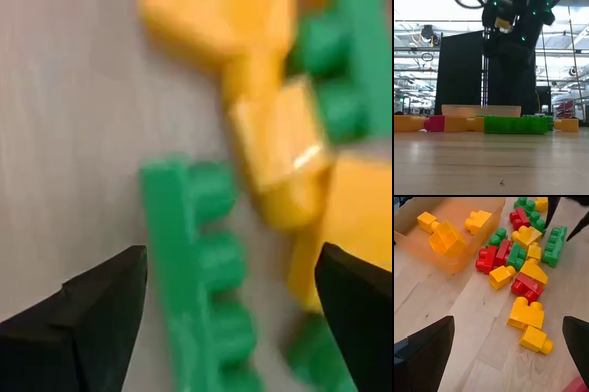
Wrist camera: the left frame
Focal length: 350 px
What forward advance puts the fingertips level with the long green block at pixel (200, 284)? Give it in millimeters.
34 mm.

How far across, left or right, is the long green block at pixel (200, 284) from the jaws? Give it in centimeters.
Left: 1.1 cm.

